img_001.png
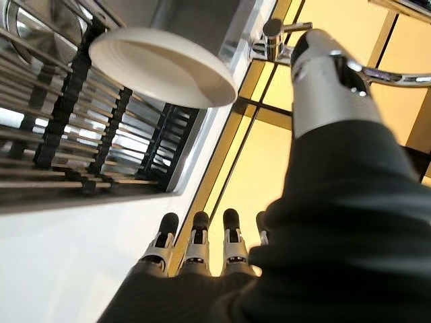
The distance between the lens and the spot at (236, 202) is 21 inches.
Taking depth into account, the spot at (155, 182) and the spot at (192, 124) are 6 inches apart.
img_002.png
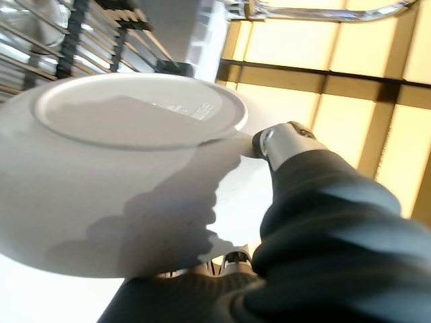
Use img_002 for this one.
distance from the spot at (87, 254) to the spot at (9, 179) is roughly 2 inches
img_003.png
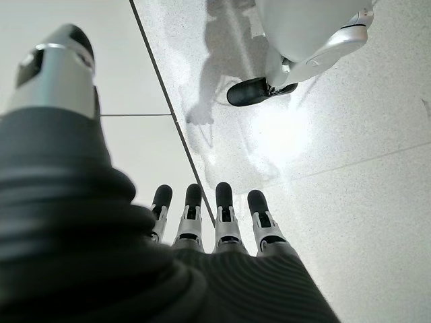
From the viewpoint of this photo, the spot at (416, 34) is 20 inches away.
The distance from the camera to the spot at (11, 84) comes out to 8 inches.
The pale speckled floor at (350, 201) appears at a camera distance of 23 inches.
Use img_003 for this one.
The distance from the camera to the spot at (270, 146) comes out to 24 inches.
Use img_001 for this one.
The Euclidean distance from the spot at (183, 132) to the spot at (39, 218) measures 11 inches.
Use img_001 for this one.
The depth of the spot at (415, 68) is 18 inches.
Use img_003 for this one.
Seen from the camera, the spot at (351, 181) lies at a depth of 23 inches.
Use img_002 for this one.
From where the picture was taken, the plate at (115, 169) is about 4 inches away.
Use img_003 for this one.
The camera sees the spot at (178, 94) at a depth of 24 inches.
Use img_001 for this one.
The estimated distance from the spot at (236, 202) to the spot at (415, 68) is 19 inches.
